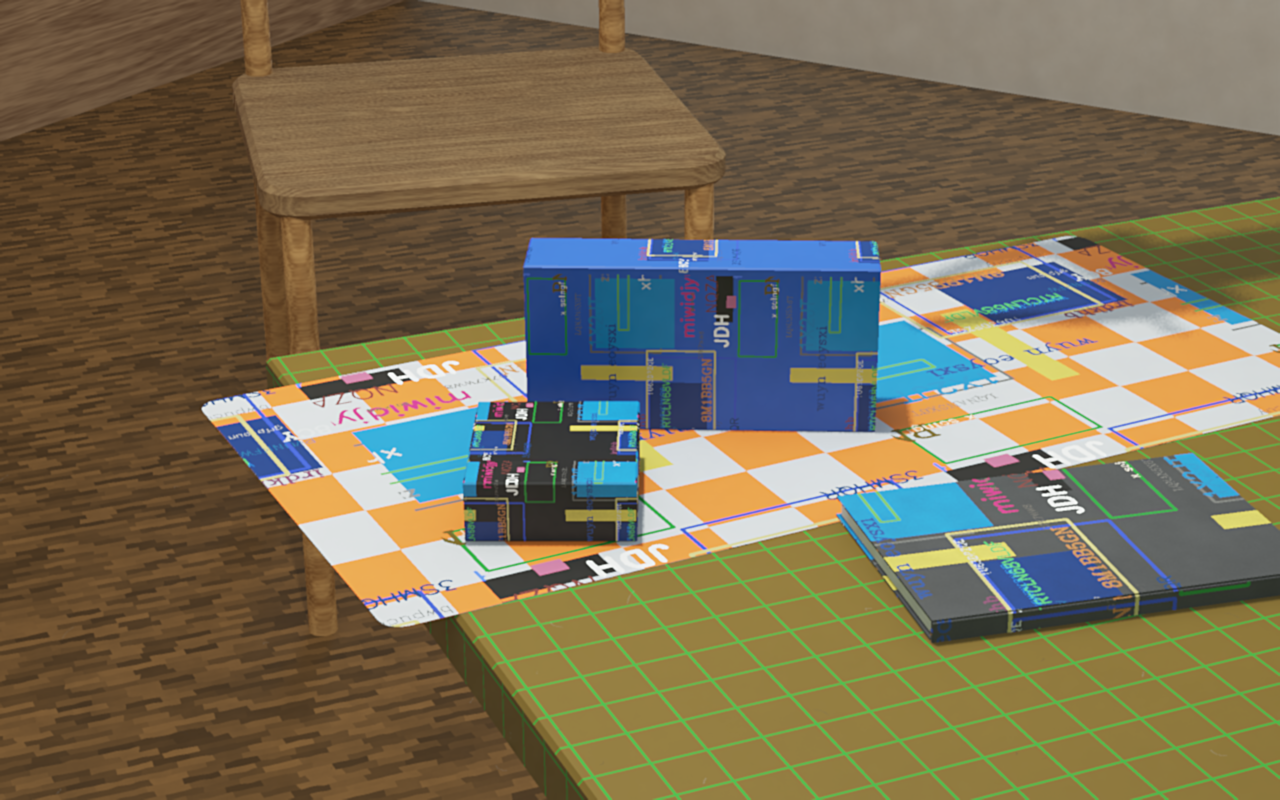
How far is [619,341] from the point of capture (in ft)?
3.713

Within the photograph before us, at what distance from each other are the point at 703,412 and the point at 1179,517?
0.237 m

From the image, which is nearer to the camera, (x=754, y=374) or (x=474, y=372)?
(x=754, y=374)

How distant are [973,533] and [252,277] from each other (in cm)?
231.1

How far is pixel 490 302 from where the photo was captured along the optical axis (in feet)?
10.278

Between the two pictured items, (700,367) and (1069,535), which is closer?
(1069,535)

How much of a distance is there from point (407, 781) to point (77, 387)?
100.2cm

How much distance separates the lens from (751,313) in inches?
44.22

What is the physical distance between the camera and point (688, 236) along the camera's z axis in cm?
224.0

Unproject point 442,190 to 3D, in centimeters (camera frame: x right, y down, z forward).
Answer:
(-18.0, -19.1, 215.2)

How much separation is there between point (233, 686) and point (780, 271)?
1242 mm

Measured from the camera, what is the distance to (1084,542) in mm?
1016

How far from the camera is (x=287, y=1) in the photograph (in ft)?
14.210

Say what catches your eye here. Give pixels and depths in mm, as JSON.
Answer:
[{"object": "book", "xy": [1065, 546], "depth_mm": 1013}]

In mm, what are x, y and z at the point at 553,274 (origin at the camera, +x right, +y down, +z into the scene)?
(-41, -60, 1120)

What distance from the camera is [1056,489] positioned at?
106.4 centimetres

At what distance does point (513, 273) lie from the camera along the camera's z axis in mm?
3233

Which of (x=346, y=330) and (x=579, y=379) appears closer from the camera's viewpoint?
(x=579, y=379)
